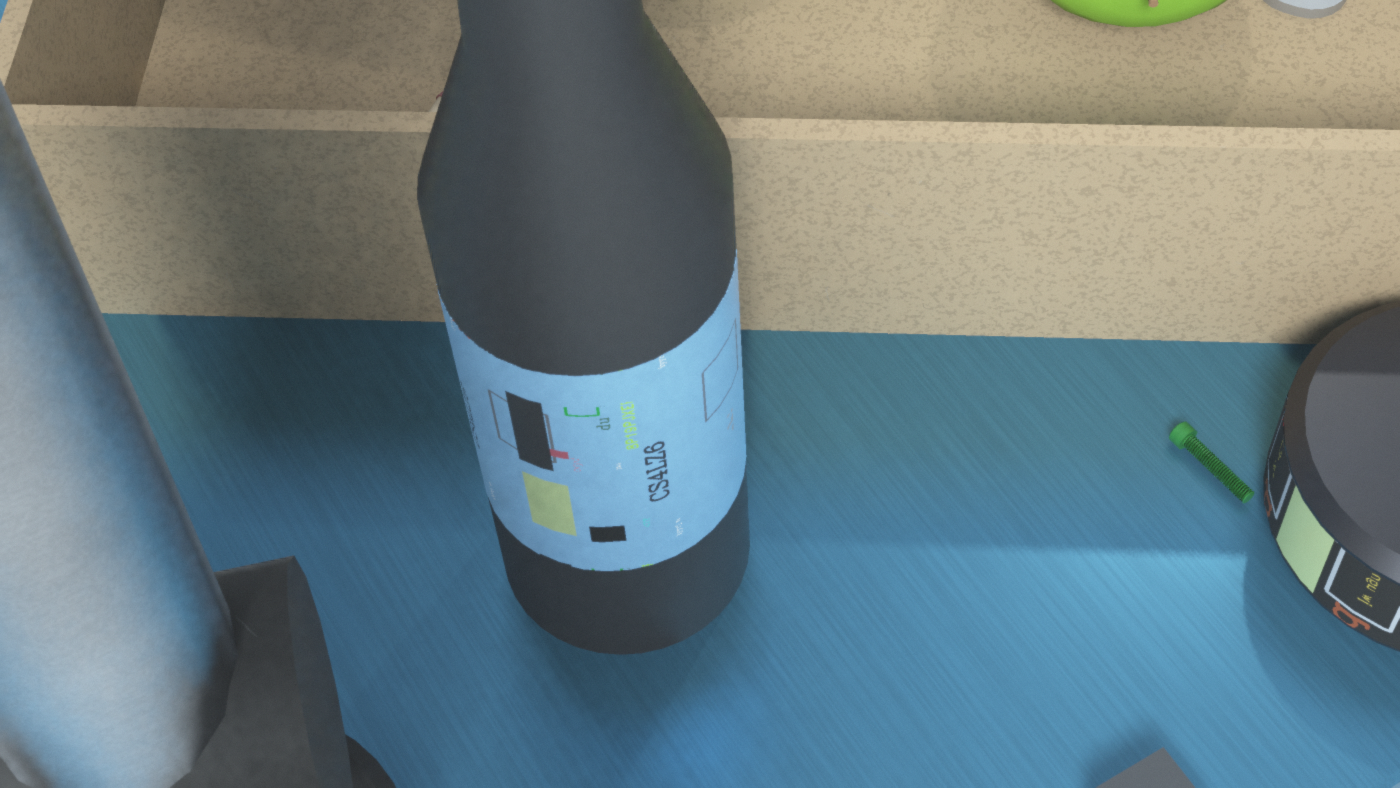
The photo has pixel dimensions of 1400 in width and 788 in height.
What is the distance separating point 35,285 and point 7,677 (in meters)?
0.076

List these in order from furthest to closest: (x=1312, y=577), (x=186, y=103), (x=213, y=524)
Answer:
(x=186, y=103)
(x=213, y=524)
(x=1312, y=577)

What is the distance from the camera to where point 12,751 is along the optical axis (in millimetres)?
344

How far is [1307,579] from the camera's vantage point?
49.0cm

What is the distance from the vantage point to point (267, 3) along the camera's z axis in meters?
0.618

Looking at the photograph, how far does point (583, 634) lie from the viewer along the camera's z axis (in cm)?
49.1

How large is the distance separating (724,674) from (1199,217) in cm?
15.6

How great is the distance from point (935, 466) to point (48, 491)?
273mm

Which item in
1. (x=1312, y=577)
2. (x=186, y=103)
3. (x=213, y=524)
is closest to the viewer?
(x=1312, y=577)

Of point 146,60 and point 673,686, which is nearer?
point 673,686

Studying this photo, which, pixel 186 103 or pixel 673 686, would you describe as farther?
pixel 186 103

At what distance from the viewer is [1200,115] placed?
1.898 feet

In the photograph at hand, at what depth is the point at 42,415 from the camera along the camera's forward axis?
0.285 metres

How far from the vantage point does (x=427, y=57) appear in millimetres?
603

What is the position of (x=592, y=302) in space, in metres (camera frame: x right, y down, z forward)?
(-0.020, -0.017, 0.382)

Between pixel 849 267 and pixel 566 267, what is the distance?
0.158m

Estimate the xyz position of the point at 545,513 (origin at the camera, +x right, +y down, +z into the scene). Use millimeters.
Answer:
(-33, 25, 448)

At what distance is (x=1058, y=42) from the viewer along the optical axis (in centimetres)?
59.6

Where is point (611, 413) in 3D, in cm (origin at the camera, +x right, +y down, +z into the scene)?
(-1.7, 0.4, 41.2)

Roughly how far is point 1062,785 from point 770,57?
0.754 ft

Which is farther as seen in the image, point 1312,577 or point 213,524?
point 213,524

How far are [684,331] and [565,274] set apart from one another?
3.3 centimetres

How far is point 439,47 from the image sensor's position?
0.605 metres
